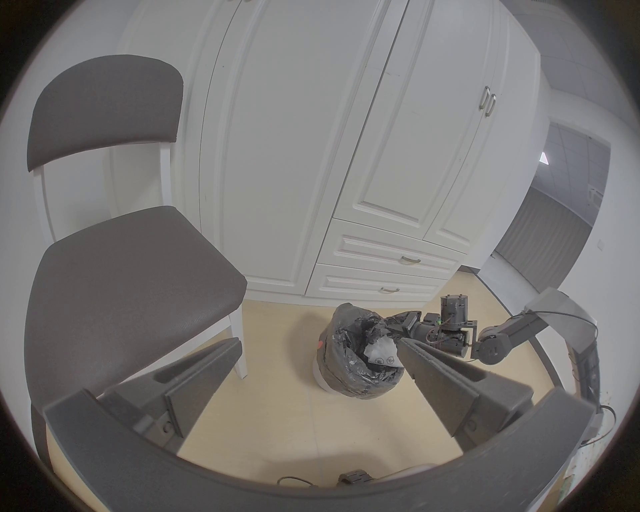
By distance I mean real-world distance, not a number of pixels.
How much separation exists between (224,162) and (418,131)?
0.545 metres

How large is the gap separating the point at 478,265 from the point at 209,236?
9.207 feet

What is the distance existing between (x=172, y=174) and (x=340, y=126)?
472 mm

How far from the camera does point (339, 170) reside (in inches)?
17.37

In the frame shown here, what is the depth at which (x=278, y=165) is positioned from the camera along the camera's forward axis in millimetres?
410

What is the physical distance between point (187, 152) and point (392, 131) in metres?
0.550

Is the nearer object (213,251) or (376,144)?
(213,251)

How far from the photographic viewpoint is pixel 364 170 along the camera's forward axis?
0.448m

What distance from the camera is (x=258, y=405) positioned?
402mm

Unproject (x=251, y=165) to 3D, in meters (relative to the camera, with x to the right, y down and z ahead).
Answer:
(-0.177, -0.236, 0.398)

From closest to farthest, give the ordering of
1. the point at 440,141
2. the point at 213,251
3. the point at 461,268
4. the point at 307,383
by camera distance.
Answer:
the point at 213,251, the point at 440,141, the point at 307,383, the point at 461,268

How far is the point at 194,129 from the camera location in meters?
0.309

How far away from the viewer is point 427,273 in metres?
0.769

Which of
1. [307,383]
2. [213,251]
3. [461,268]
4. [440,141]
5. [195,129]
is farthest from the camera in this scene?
[461,268]

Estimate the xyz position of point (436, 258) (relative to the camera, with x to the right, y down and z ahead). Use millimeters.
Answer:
(548, 10, 716)

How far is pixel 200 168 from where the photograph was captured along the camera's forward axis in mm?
374

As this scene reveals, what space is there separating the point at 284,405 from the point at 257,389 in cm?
10.0

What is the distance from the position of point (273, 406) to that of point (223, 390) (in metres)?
0.163

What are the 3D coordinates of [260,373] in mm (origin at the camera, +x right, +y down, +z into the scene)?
(-198, 389, 487)

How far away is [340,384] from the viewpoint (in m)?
0.382

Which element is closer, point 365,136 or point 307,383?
point 365,136

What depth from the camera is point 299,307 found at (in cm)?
76.3

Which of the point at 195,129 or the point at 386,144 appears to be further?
the point at 386,144
